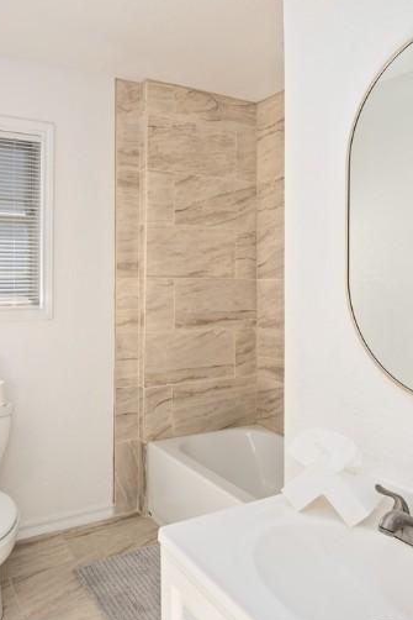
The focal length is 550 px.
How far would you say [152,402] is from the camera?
3182 mm

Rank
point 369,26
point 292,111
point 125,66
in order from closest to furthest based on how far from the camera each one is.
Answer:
point 369,26
point 292,111
point 125,66

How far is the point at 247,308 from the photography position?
3.50 meters

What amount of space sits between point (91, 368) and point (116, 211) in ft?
2.90

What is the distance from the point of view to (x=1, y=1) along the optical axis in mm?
2181

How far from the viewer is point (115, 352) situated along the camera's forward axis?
3159 millimetres

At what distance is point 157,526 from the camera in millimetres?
3097

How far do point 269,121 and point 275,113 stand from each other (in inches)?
2.8

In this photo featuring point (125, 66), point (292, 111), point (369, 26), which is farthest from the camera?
point (125, 66)

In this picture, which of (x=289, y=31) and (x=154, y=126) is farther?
(x=154, y=126)

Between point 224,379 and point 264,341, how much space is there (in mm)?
347

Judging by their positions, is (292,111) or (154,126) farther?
(154,126)

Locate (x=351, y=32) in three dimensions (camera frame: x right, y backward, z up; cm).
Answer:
(38, -139, 72)

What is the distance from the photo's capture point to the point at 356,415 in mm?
1427

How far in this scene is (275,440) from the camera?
324cm

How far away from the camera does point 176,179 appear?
3156 millimetres

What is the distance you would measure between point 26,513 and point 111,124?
7.02 ft

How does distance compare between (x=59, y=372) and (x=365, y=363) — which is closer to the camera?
(x=365, y=363)

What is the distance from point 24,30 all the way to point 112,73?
24.8 inches

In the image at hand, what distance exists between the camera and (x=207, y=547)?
1207mm

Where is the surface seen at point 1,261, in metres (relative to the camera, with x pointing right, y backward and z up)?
(-1.05, -2.84, 0.25)

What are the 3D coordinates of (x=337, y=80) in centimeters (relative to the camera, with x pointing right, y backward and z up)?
(35, -144, 61)

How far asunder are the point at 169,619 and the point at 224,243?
7.71 feet
